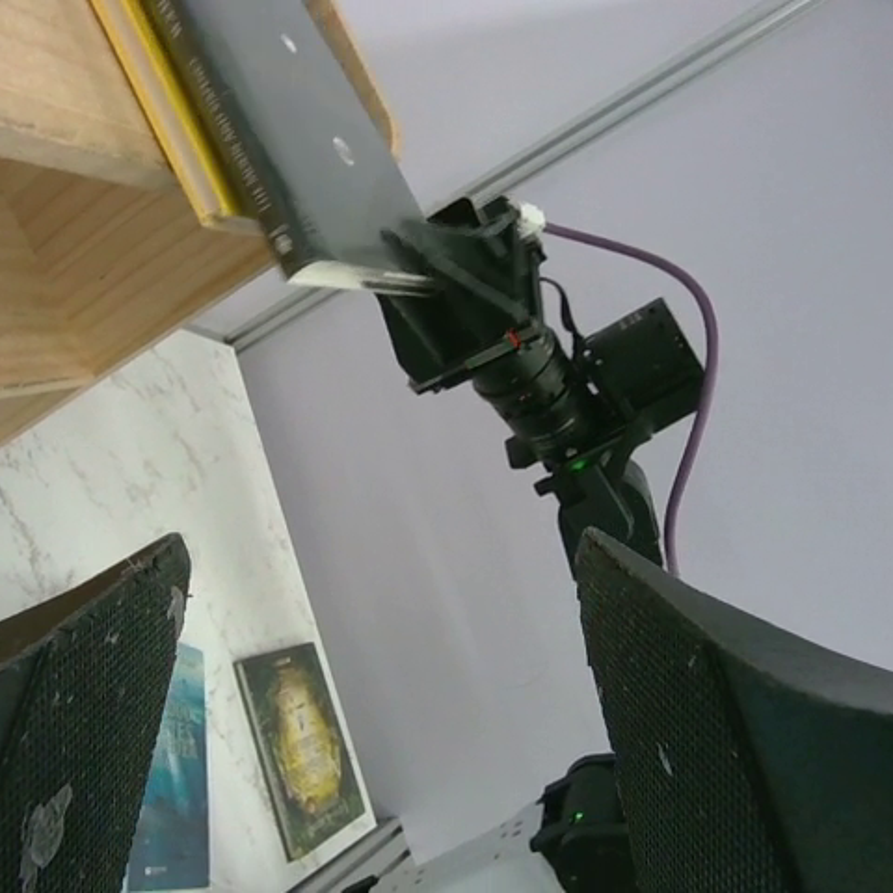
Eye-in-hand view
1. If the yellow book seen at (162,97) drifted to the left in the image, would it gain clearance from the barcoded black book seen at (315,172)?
Yes.
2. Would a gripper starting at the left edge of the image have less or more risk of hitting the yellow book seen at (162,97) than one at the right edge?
More.
